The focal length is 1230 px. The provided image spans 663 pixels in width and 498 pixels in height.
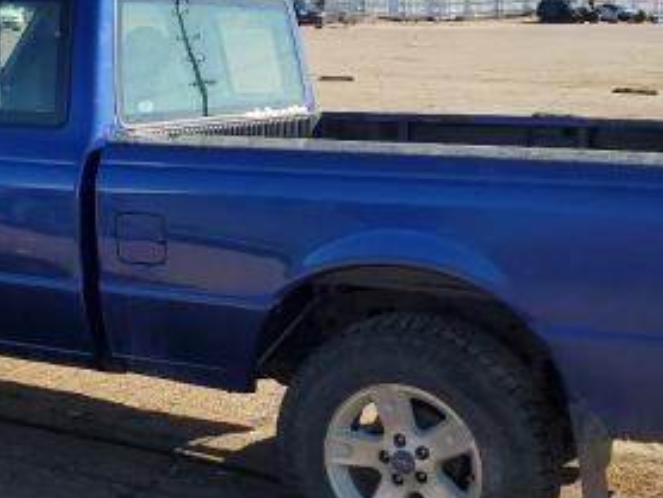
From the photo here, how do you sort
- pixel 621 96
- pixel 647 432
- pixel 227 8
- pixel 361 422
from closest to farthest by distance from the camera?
pixel 647 432 < pixel 361 422 < pixel 227 8 < pixel 621 96

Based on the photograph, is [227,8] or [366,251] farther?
[227,8]

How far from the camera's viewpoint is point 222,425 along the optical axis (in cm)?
553

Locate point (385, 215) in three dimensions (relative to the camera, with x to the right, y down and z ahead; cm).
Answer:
(16, -10, 382)

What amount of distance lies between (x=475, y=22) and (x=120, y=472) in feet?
225

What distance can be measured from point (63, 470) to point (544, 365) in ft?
6.86

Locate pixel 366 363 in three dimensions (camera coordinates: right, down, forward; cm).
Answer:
(11, 36, 388)

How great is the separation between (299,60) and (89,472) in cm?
218

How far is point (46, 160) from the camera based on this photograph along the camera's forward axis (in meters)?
4.40

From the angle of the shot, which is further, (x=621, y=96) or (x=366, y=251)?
(x=621, y=96)

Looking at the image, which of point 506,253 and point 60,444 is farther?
point 60,444

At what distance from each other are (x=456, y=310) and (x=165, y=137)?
4.38 feet

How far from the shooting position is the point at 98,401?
5774mm

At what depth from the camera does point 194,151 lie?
416 centimetres

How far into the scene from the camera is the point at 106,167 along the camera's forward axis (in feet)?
14.1

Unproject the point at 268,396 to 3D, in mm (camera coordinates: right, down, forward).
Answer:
(-308, 719, 5952)

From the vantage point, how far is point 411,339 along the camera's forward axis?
3853mm

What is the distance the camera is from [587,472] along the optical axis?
149 inches

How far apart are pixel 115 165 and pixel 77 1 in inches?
26.8

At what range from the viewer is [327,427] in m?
3.99

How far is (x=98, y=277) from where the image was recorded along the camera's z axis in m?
4.38

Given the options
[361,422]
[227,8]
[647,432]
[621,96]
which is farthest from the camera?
[621,96]

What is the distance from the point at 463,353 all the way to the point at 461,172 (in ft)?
1.81
